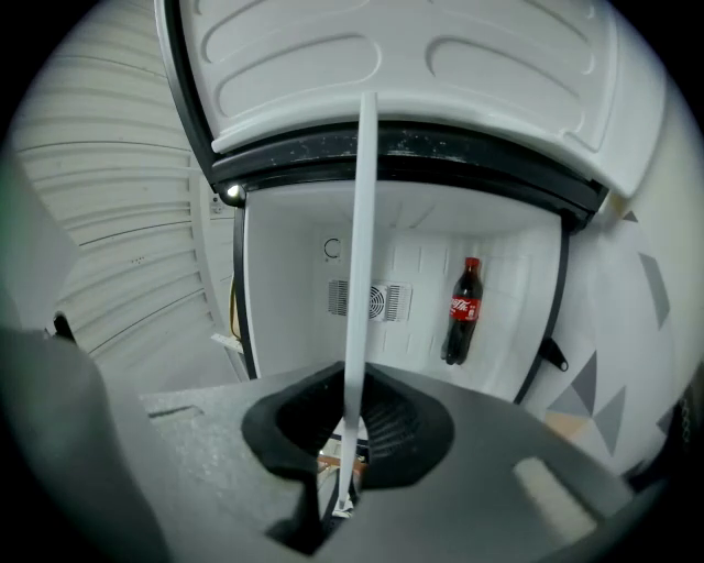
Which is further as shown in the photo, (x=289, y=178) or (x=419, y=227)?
(x=419, y=227)

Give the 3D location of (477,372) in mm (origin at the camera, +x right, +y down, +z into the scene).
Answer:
(256, 186, 272)

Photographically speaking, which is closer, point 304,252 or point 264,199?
point 264,199

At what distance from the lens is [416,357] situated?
39.5 cm

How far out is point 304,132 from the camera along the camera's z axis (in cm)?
9.8

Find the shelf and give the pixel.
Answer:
[359,265]

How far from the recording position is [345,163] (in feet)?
0.398

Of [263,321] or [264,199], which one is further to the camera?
[263,321]

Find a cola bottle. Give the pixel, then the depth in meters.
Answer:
[462,309], 0.303 meters

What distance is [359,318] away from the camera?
0.274 ft

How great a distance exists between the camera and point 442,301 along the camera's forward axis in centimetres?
36.5

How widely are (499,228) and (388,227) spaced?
21.1cm

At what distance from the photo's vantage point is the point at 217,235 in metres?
1.557

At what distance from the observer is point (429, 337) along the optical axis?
0.382 m

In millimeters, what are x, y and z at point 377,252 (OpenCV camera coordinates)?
(54, -70, 375)

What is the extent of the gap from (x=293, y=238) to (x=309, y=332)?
236 mm

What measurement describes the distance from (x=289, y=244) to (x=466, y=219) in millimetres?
298

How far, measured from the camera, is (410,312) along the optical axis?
0.384m

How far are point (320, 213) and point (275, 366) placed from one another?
0.289 m
